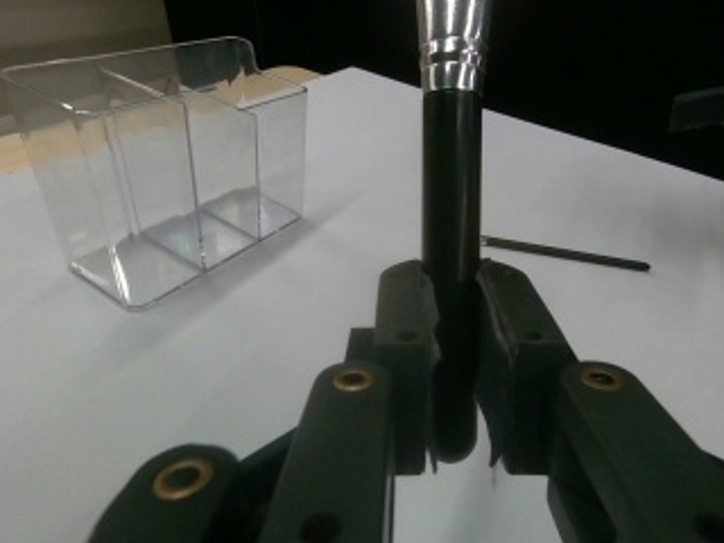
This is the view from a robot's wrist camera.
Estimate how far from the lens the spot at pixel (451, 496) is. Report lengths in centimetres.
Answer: 18 cm
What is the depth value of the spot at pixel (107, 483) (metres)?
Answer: 0.18 m
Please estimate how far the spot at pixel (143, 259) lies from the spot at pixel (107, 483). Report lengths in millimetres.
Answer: 99 mm
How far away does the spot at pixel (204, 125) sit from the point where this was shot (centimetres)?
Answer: 23 cm
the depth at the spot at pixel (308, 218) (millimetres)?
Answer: 326 mm
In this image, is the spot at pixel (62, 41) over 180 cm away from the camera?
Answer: No
